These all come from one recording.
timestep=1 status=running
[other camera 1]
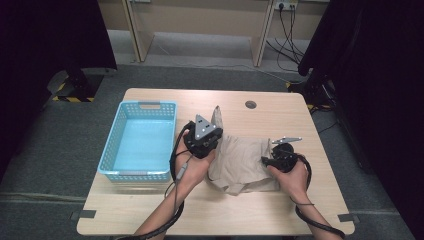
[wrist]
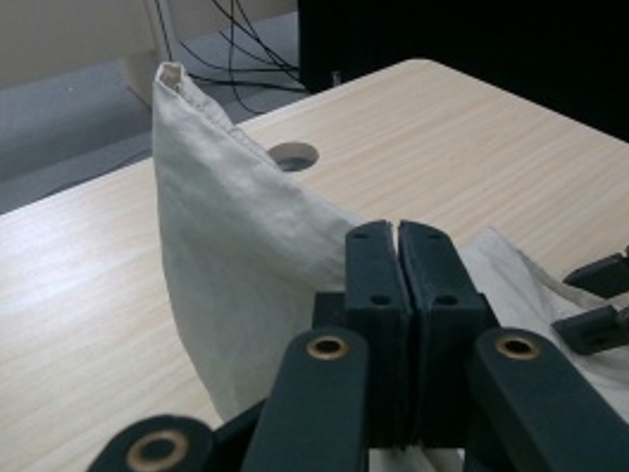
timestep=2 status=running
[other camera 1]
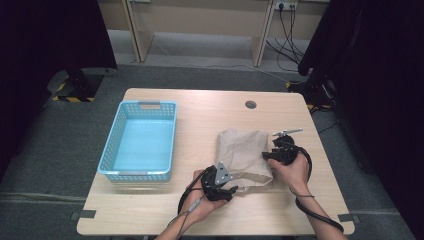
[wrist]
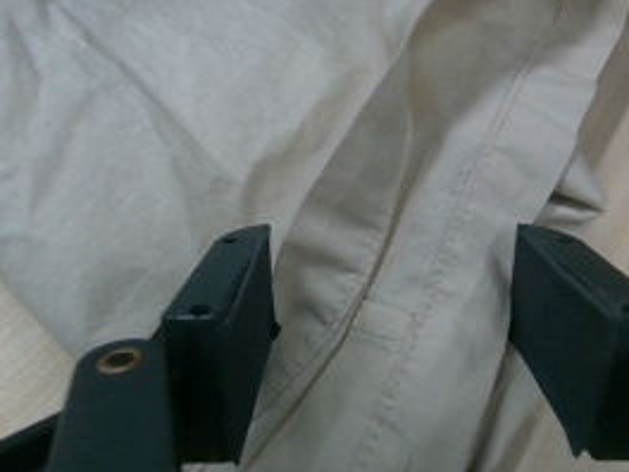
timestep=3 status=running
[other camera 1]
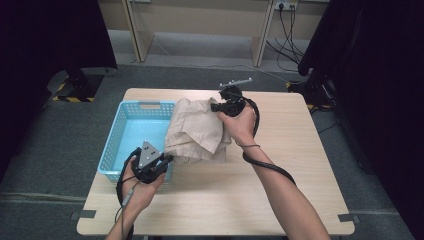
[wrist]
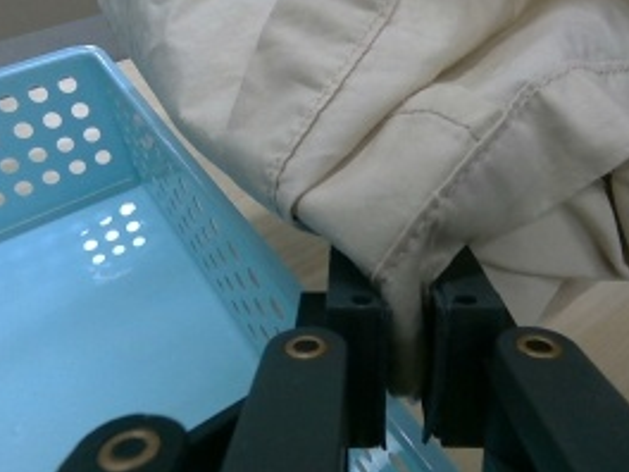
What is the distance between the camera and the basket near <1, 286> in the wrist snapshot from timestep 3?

About 10.8 inches.

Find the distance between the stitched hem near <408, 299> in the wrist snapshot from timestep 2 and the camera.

Its depth is about 4.6 inches.

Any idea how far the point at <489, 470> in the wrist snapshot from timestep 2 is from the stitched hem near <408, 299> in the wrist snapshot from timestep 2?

Roughly 1.5 inches.

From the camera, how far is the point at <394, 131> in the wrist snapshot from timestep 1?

19.5 inches, roughly.

